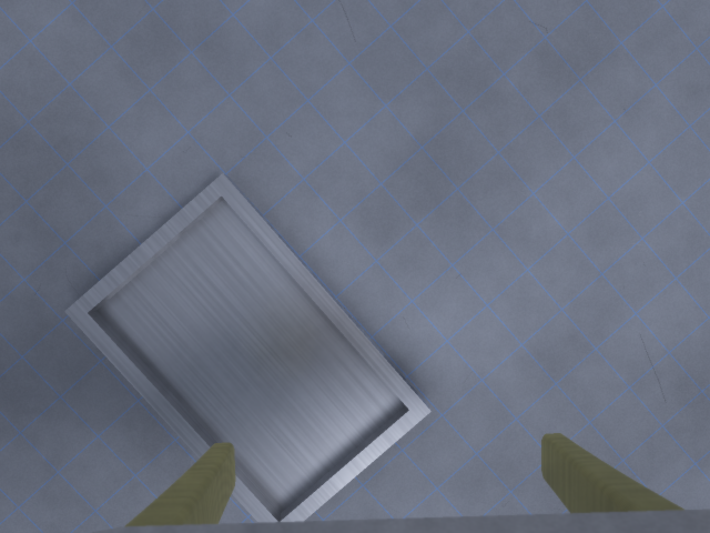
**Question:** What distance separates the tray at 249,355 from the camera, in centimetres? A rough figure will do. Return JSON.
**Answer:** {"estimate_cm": 21}

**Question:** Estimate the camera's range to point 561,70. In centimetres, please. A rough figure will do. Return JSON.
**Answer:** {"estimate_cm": 21}

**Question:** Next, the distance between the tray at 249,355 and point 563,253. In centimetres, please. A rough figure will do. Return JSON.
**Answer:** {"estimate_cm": 14}

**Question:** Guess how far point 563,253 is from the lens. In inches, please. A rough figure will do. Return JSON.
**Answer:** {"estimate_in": 9}

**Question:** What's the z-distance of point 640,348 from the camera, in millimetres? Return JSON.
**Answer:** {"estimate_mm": 221}

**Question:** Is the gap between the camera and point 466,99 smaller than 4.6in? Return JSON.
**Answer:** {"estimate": false}

